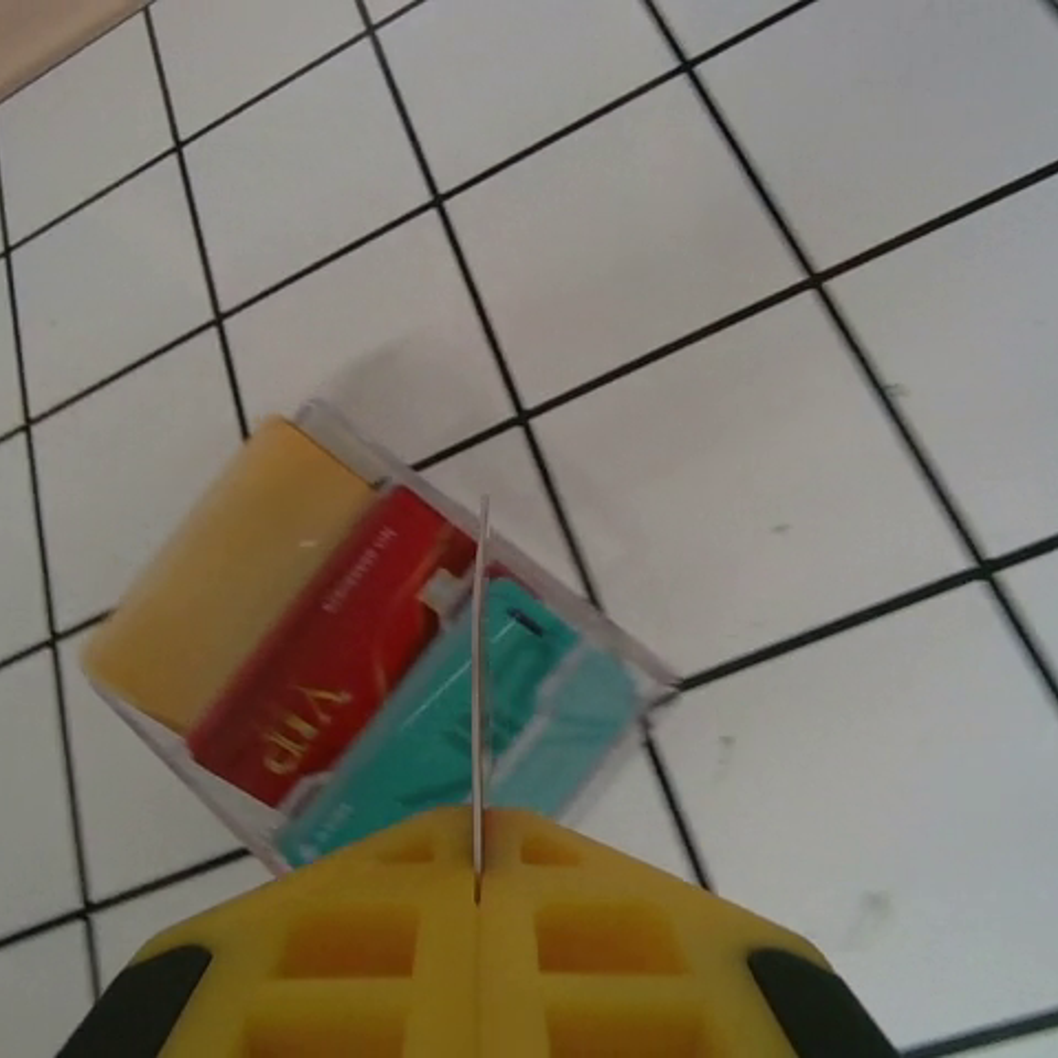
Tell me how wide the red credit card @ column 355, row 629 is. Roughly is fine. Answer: Approximately 3 centimetres
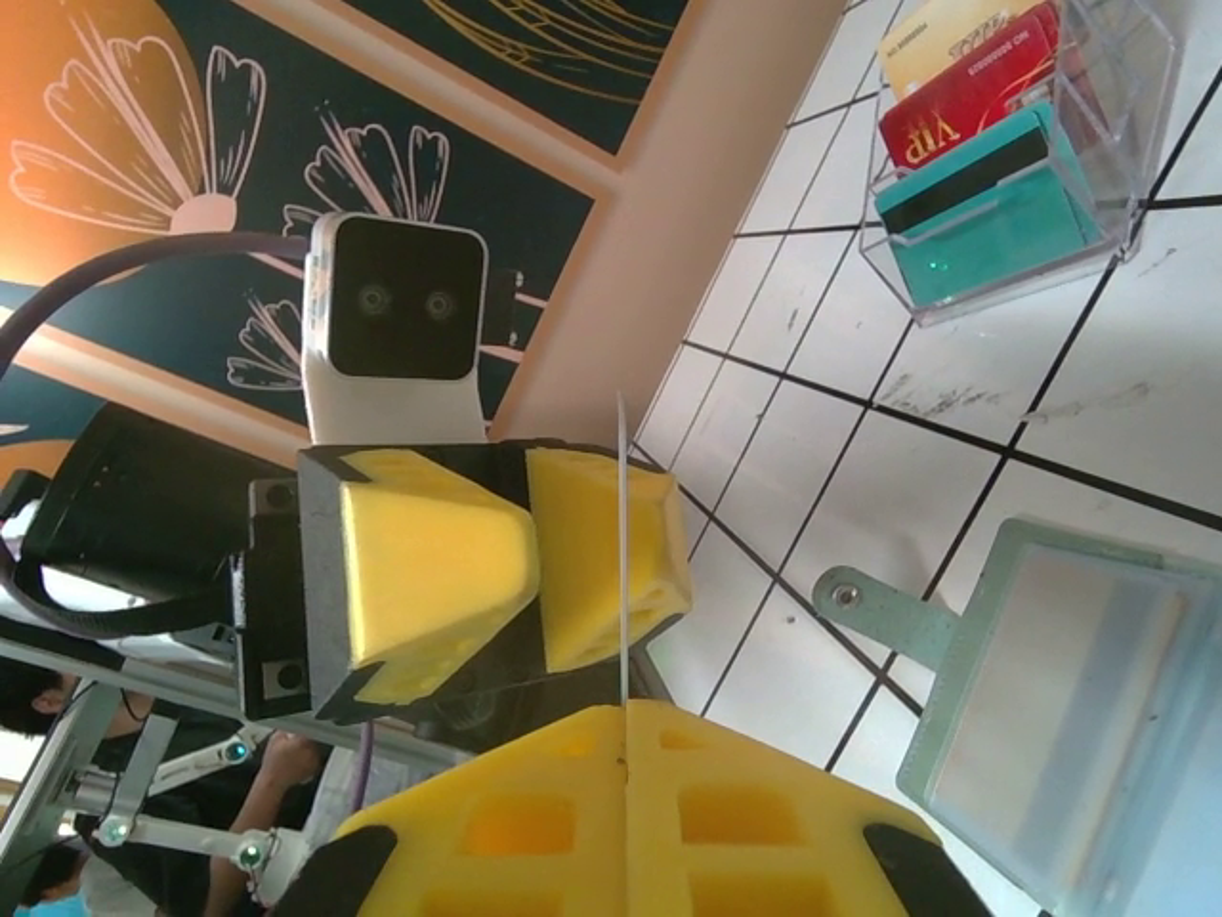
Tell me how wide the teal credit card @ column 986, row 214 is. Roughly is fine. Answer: Approximately 8 centimetres
